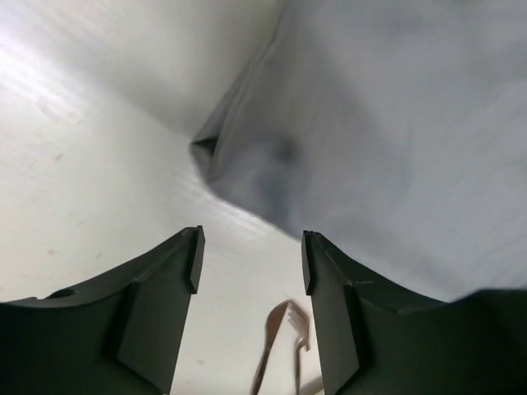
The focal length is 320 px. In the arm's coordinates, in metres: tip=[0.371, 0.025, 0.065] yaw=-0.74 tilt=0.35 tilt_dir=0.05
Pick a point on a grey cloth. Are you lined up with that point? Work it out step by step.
Grey cloth: at (370, 131)
Spot straight below the gripper: (231, 176)
Error right in the image ≈ 0.085 m
Error up in the image ≈ 0.022 m
Image right, in the arm's axes = (cos(yaw), sin(yaw)) = (cos(-0.74), sin(-0.74)) = (0.738, -0.674)
Image up, in the arm's axes = (-sin(yaw), cos(yaw)) = (0.674, 0.738)
Move = error right × image right + error up × image up = 0.085 × (0.738, -0.674) + 0.022 × (0.674, 0.738) = (0.078, -0.041) m
New position = tip + move = (0.371, 0.025) + (0.078, -0.041) = (0.449, -0.016) m
Distance to move = √(0.078² + (-0.041)²) = 0.088 m
Lined up (within 0.02 m)? 0.088 ≥ 0.02, so no
